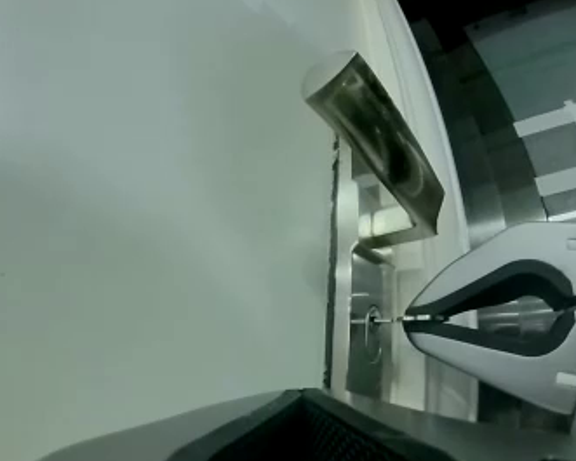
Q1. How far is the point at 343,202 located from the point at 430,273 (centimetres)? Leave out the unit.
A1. 10.8

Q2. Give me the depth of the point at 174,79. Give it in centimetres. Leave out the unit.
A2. 11.3

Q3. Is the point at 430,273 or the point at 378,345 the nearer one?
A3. point at 378,345

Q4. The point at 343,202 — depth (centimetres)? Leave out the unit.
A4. 18.0

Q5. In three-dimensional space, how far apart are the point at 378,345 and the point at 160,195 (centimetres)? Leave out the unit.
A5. 15.7

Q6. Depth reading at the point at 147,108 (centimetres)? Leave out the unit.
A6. 10.0

